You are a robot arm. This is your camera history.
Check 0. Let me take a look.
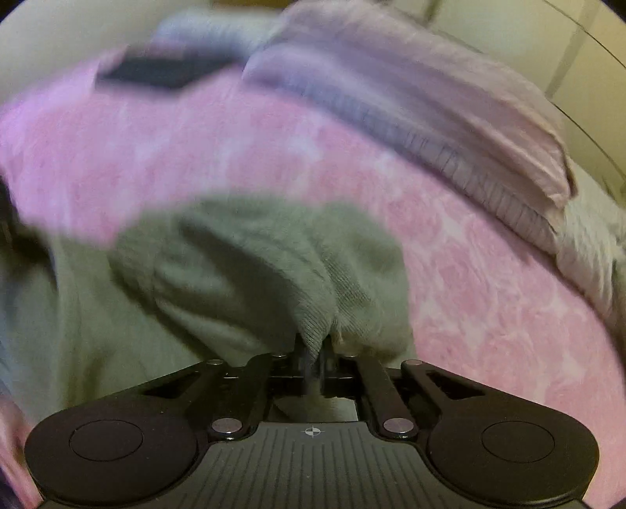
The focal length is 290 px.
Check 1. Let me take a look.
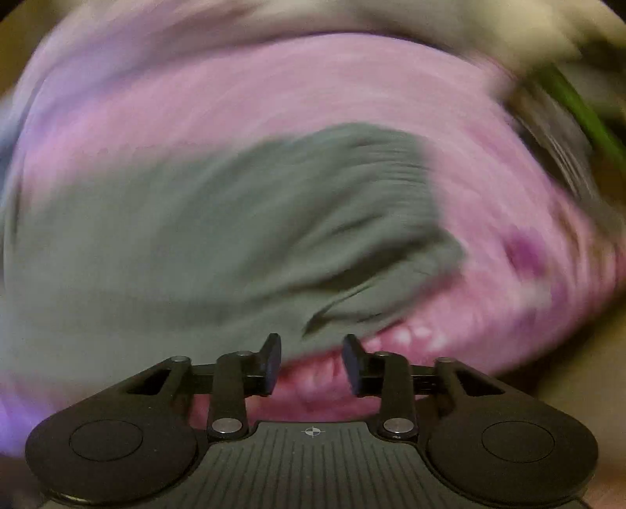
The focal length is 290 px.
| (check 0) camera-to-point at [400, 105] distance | 474 millimeters |
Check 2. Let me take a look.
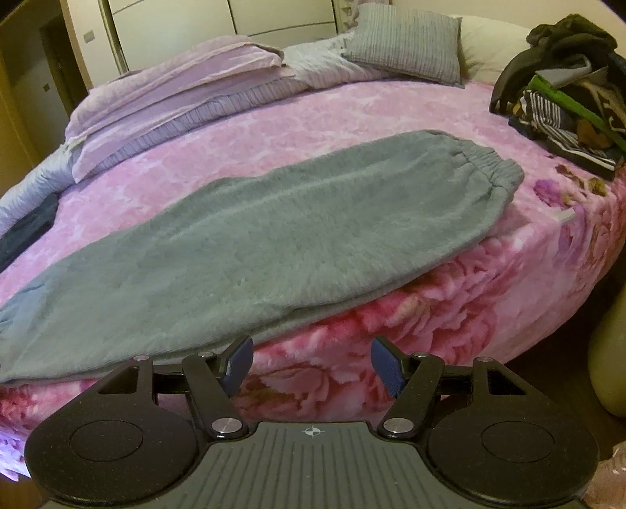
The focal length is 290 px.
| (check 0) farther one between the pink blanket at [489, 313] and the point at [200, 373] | The pink blanket at [489, 313] |
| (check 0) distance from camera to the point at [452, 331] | 359 millimeters |
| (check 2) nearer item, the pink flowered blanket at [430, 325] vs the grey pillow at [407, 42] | The pink flowered blanket |
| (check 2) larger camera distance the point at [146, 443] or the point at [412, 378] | The point at [412, 378] |
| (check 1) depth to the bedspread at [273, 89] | 427 millimeters |
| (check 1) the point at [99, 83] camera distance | 497 millimeters |
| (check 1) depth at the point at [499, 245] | 250 millimeters |
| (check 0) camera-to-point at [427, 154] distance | 493 millimeters |
